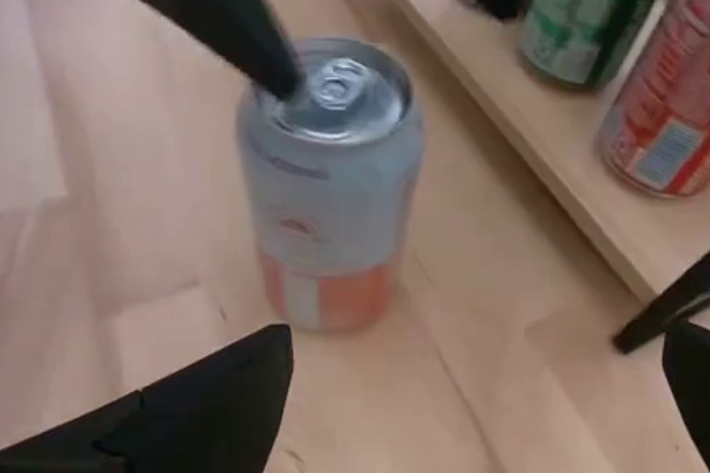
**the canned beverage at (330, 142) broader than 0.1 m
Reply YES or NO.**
NO

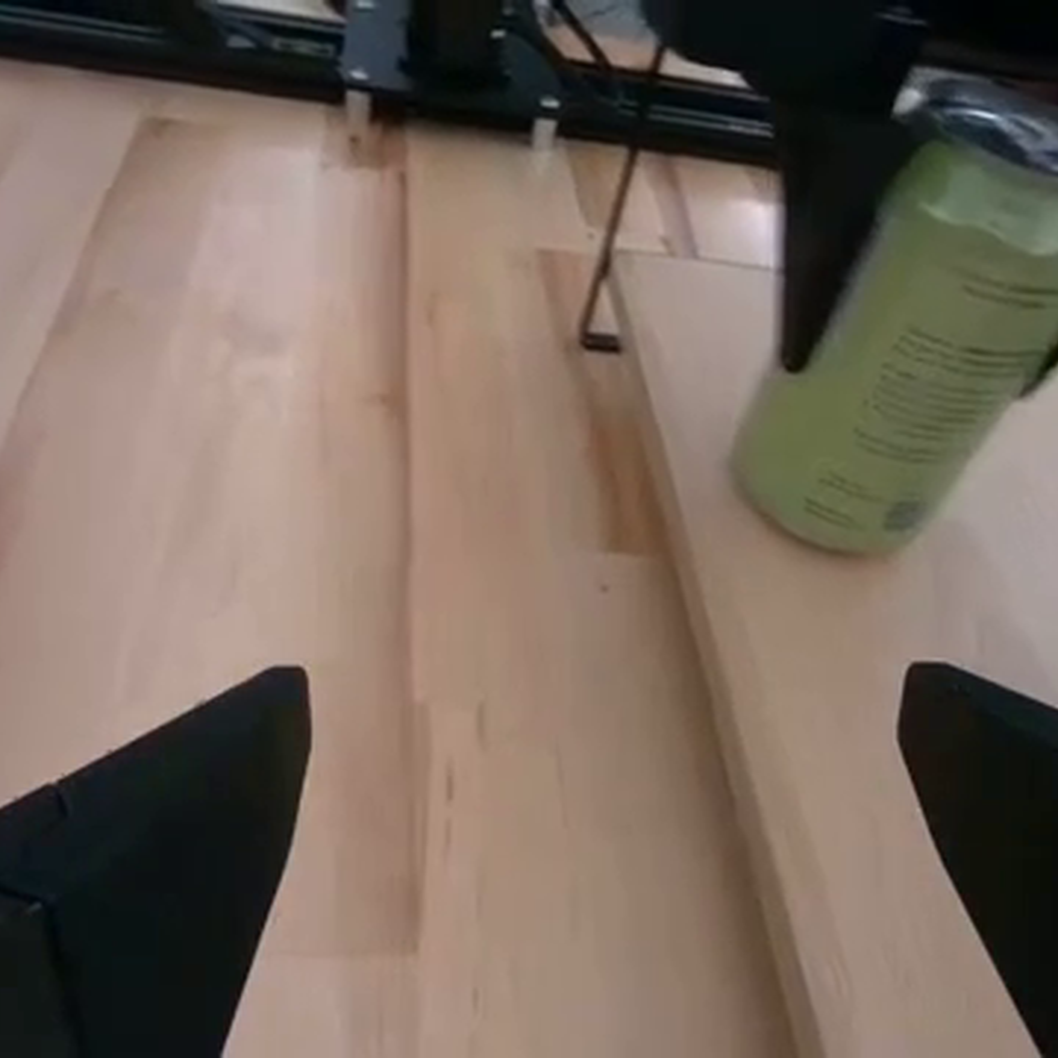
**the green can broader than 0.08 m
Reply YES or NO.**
NO

